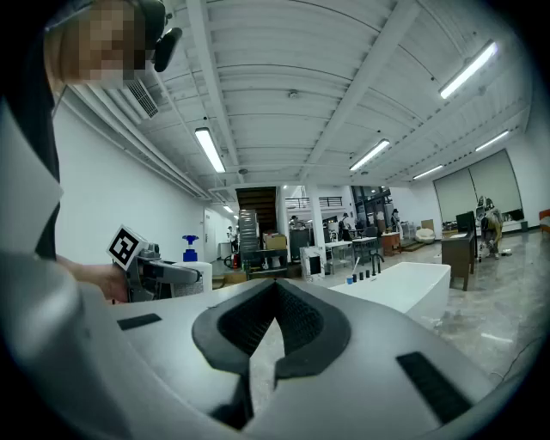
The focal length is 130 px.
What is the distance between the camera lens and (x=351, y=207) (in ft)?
17.224

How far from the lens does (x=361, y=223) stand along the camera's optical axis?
509.2cm

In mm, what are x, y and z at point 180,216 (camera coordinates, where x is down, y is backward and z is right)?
(42, -2905, -2473)

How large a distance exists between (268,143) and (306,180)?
185.3cm

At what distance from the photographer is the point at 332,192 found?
541.0 cm

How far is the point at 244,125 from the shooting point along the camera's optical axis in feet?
5.939

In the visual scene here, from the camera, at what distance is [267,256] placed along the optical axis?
9.185ft

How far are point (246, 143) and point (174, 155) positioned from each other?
1583 mm

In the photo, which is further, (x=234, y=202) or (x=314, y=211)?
(x=234, y=202)

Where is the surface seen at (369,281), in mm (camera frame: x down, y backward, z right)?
(711, -1126, 1011)

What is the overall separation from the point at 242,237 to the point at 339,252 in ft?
9.487

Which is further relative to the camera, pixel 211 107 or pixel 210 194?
pixel 210 194

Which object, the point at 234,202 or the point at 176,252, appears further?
the point at 234,202

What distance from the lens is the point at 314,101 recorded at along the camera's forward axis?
1.424 meters

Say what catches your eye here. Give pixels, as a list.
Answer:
- bathtub [404, 280]

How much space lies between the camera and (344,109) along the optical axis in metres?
1.373

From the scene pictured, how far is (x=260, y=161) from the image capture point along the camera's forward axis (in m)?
2.954

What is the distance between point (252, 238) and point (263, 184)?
1.577m
